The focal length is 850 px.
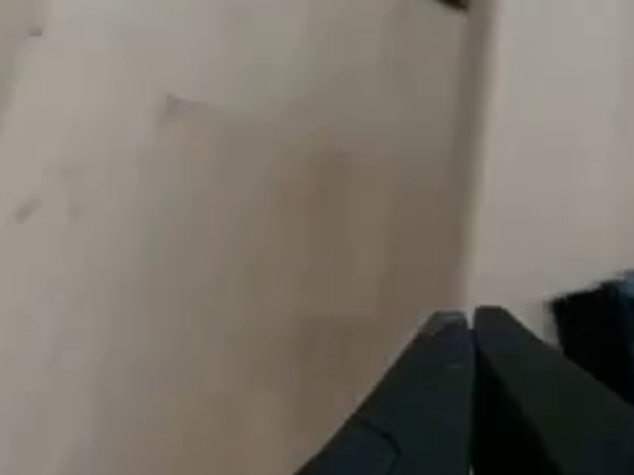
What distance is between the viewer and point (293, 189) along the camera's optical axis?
12.15 inches

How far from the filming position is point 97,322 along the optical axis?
26.3 cm

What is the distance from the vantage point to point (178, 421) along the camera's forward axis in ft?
0.864

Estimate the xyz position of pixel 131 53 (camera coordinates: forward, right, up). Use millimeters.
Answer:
(301, -65, 65)

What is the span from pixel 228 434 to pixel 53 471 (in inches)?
2.05

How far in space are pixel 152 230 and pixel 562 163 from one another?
0.158 m

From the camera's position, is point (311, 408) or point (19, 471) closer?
point (19, 471)

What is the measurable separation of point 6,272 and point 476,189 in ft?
0.535

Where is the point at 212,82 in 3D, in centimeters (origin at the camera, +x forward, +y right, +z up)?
(31.0, -3.8, 5.7)

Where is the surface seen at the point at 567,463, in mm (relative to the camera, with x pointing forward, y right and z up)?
(66, 20, -18)

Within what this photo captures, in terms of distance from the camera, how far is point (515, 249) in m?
0.148

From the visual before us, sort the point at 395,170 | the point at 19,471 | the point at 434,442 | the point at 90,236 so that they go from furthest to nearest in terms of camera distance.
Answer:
the point at 395,170, the point at 90,236, the point at 19,471, the point at 434,442

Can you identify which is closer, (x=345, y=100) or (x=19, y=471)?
(x=19, y=471)

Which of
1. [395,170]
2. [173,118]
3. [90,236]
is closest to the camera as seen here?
[90,236]

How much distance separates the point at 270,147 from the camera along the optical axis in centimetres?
31.1

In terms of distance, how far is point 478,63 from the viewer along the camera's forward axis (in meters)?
0.164

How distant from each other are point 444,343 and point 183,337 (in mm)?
189

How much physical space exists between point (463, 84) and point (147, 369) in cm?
14.7

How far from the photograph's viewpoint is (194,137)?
30.0 centimetres

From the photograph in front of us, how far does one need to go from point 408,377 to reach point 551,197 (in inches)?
3.25

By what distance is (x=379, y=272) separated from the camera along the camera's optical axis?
312 millimetres

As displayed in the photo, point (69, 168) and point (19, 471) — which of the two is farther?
point (69, 168)

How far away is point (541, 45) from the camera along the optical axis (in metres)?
0.170
